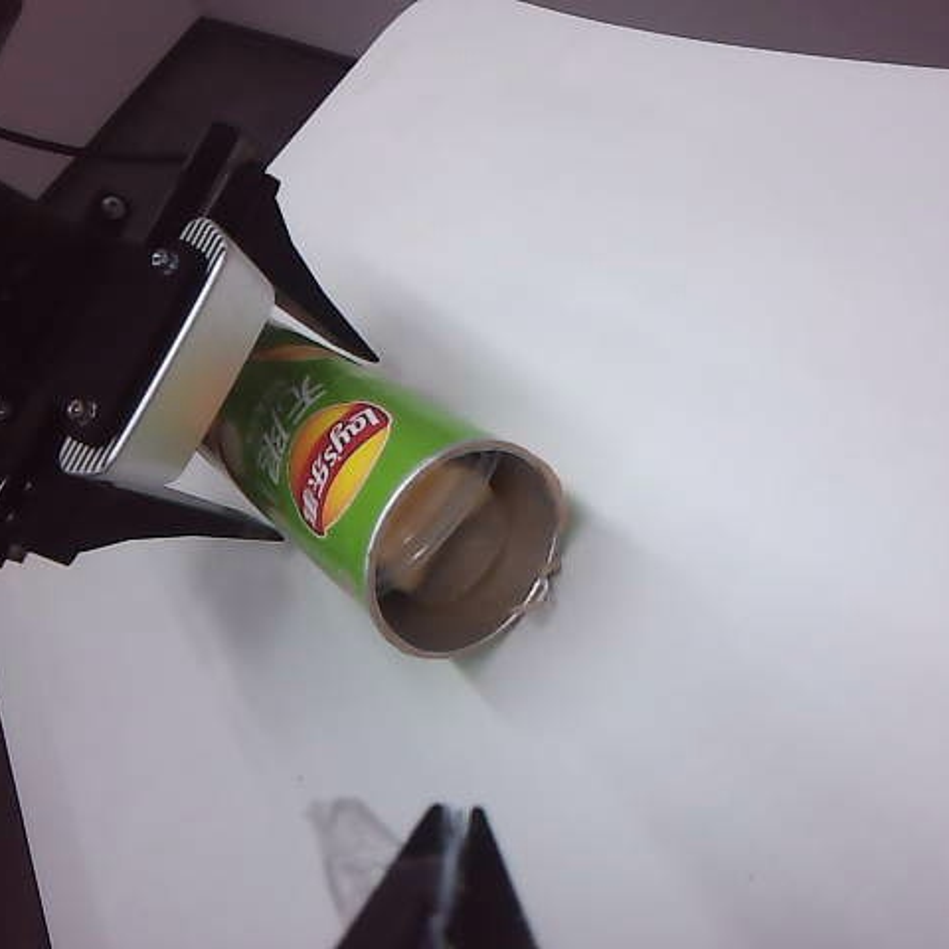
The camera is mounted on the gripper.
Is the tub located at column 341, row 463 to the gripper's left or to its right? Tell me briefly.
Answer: Left, as far as I can tell.
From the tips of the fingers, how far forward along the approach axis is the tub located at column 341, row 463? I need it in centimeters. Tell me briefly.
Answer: Estimated 15.8 centimeters.
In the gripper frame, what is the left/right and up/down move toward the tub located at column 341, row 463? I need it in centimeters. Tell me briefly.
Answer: You'd move 5.1 centimeters left and 5.1 centimeters down.
